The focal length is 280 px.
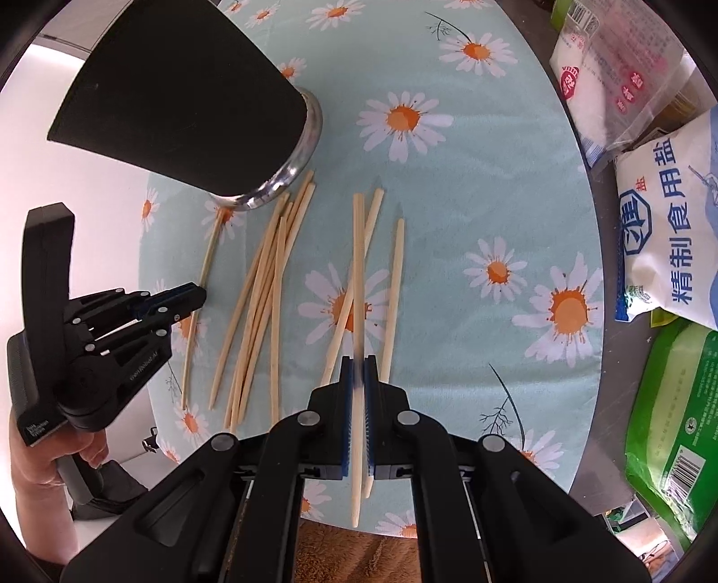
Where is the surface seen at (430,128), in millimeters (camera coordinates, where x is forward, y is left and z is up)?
(140, -45, 103)

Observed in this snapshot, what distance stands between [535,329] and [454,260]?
0.06m

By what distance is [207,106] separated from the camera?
87 mm

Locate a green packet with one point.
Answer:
(673, 412)

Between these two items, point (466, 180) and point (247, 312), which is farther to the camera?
point (247, 312)

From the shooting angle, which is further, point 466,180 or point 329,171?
point 329,171

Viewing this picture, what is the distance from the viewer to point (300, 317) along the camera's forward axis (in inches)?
6.64

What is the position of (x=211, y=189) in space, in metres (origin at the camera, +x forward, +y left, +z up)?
(0.157, 0.097, 0.073)

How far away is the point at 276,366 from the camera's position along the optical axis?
17.5 cm

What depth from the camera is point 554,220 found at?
12.0cm

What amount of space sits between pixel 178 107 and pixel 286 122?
7.0 cm

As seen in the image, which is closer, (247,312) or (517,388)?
(517,388)

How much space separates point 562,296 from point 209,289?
239mm

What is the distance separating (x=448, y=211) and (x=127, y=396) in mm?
191

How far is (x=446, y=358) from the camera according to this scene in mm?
142

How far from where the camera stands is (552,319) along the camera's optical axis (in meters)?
0.12

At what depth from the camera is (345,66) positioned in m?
0.15

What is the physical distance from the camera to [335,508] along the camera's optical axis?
166 millimetres
